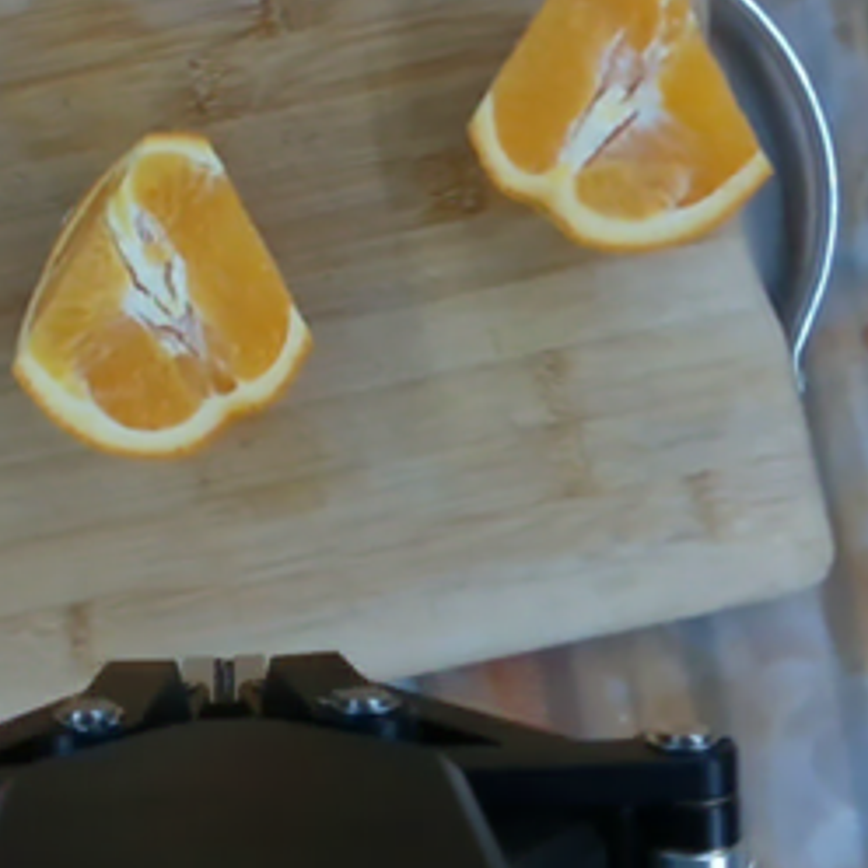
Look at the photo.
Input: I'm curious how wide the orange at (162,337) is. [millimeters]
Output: Approx. 70 millimetres
